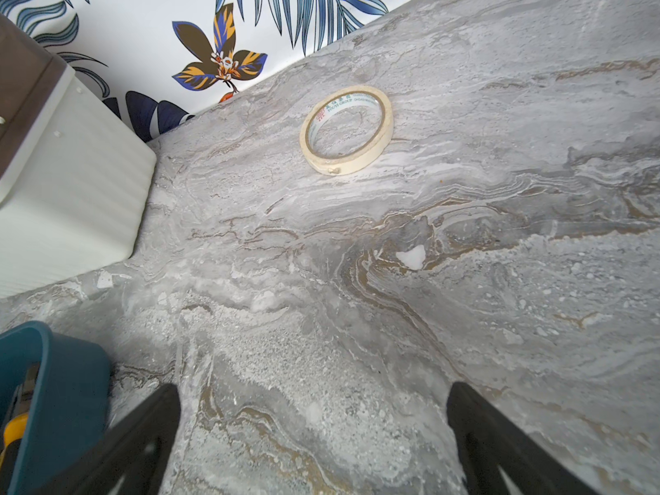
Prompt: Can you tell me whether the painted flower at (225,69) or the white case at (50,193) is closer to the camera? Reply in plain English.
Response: The white case.

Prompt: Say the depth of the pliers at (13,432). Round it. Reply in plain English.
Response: Its depth is about 23 cm.

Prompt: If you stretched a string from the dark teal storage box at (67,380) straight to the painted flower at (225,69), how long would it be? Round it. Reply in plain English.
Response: It comes to 40 cm.

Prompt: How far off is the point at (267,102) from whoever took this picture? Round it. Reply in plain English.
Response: 37 cm.

